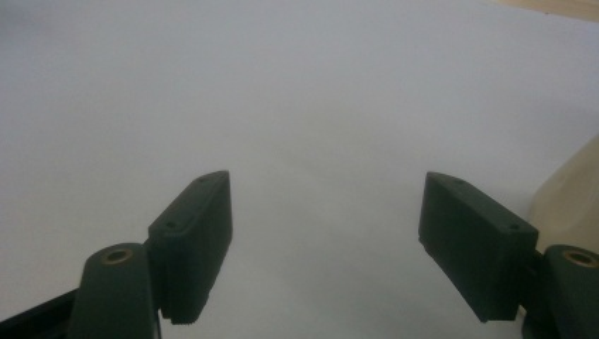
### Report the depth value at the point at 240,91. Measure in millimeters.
228 millimeters

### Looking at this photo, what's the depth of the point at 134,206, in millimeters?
180 millimeters

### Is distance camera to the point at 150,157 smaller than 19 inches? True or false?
true

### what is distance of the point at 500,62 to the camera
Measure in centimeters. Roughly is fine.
23 centimeters

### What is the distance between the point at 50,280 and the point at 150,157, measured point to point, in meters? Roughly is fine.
0.08 meters

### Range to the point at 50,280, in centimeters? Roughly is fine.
16 centimeters

